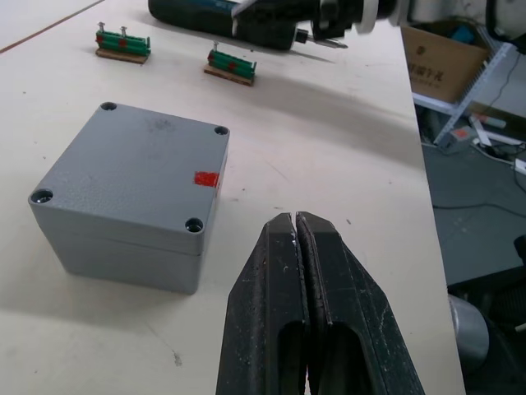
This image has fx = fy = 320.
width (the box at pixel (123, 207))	7 centimeters
